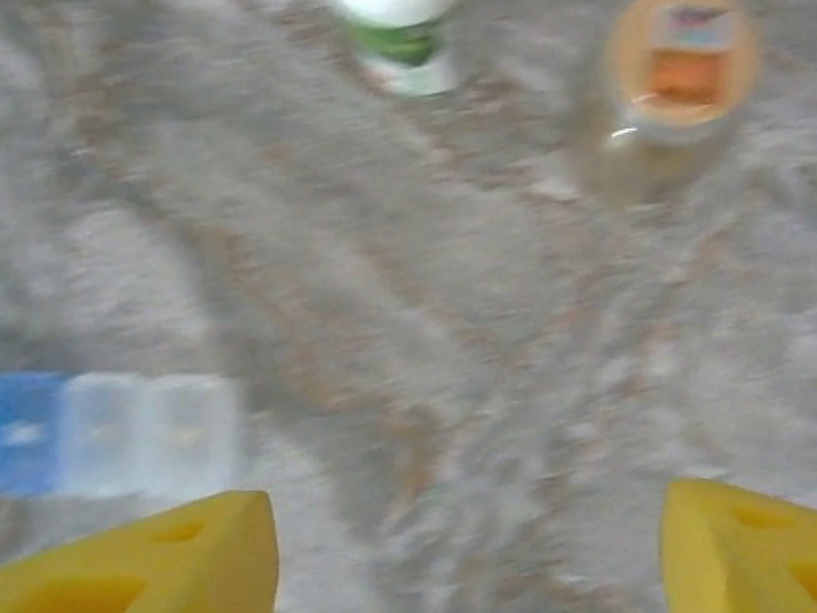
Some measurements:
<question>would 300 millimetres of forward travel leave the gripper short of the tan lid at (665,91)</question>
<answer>No.</answer>
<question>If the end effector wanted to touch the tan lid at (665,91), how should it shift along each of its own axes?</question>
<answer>It's 5.0 centimetres to the right, 2.2 centimetres up and 11.7 centimetres forward.</answer>
